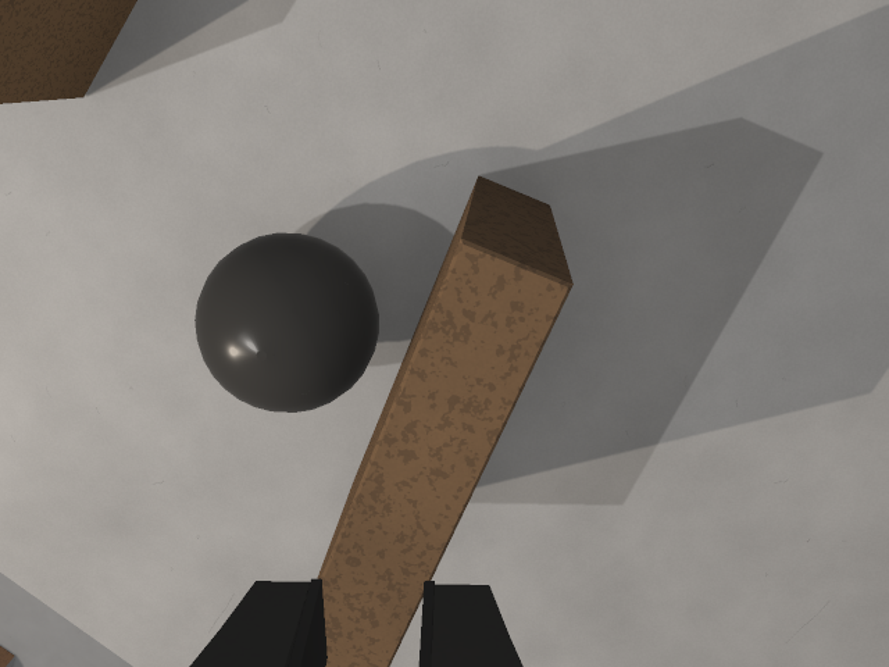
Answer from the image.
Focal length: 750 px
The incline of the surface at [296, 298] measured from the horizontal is 37 degrees.
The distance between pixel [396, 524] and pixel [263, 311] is 2.8 in.
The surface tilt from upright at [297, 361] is 67 degrees.
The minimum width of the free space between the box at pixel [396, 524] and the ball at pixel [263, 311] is 0.4 in.
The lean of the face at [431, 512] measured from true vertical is 90 degrees.
